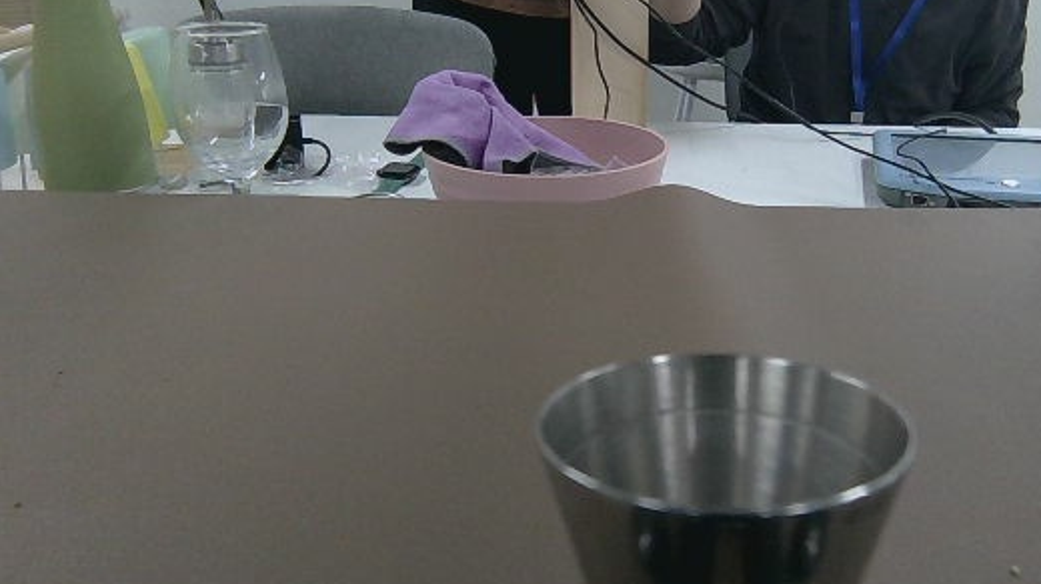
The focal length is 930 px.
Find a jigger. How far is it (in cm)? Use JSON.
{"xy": [725, 485], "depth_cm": 12.9}
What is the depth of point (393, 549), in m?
0.274
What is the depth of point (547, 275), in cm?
47.2
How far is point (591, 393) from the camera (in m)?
0.125
